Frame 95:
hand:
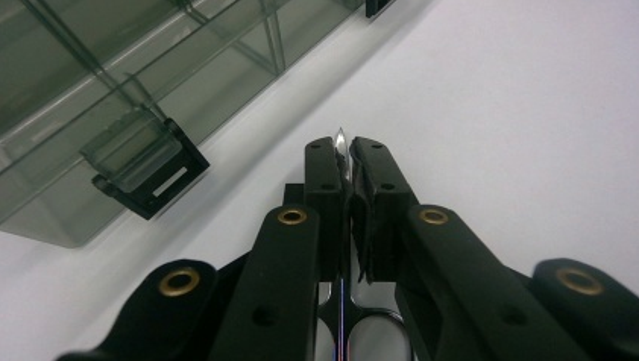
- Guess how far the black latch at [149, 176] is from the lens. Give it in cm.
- ~9.8 cm
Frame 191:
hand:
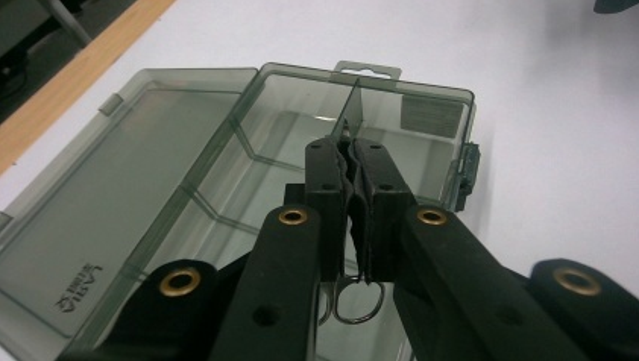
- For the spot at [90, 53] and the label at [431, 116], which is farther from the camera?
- the spot at [90, 53]
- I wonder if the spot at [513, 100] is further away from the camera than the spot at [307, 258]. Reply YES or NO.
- YES
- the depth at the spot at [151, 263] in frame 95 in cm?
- ~10.5 cm
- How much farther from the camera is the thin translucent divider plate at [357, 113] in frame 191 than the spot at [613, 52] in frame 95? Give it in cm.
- 7.5 cm
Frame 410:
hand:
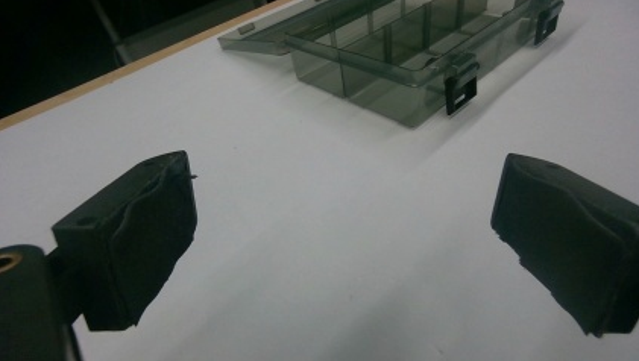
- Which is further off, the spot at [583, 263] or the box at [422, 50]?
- the box at [422, 50]
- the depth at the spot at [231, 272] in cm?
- ~15.8 cm
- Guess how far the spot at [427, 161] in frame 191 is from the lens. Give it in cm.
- ~20.2 cm
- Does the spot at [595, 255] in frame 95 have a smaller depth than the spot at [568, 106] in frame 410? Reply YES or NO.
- YES
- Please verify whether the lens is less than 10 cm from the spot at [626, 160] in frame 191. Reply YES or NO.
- NO
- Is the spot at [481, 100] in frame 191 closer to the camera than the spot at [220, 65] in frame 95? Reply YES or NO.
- NO
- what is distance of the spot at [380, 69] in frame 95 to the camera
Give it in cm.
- ~13.3 cm
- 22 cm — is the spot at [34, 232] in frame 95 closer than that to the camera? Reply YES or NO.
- YES
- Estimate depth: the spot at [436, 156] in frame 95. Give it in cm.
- ~11.6 cm
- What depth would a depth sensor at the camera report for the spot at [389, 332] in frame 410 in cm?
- ~12.5 cm
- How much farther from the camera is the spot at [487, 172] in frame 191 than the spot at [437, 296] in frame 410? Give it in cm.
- 6.0 cm
